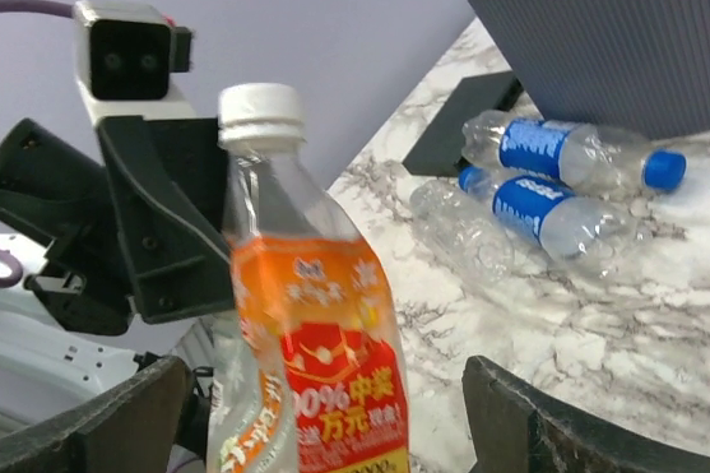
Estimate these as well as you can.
Q: Compared with the blue-capped bottle near column 597, row 160, does the blue-labelled bottle near column 585, row 233 have more room between it and the photo's bottom edge?
A: no
Q: If a printer prints this photo starting from its bottom edge, which of the blue-capped bottle near column 597, row 160 or the blue-labelled bottle near column 585, row 233 gets printed first?
A: the blue-labelled bottle
